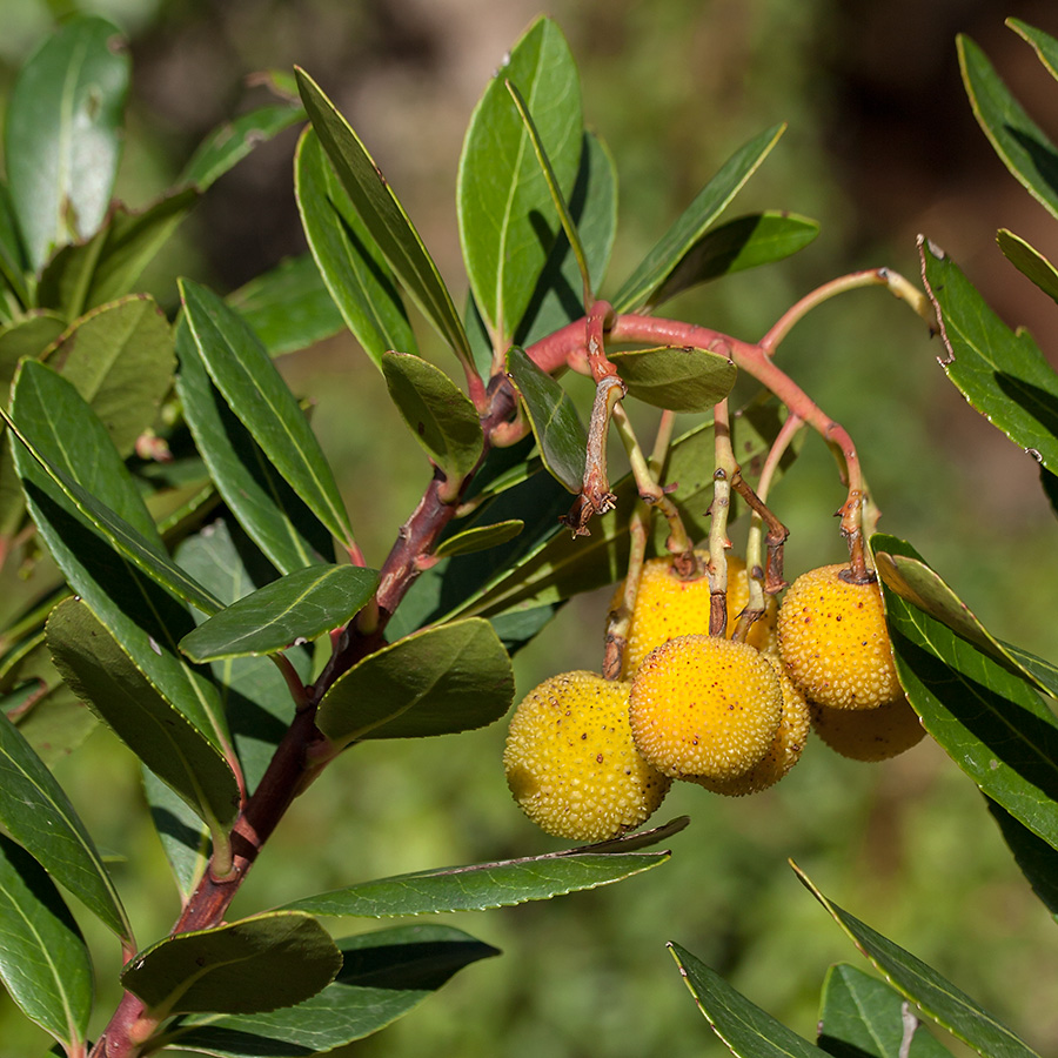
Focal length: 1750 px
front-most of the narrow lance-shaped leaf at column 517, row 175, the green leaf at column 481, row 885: The green leaf
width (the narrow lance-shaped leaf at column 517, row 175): 14 mm
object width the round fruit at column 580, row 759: 19 mm
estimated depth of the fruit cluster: 184 mm
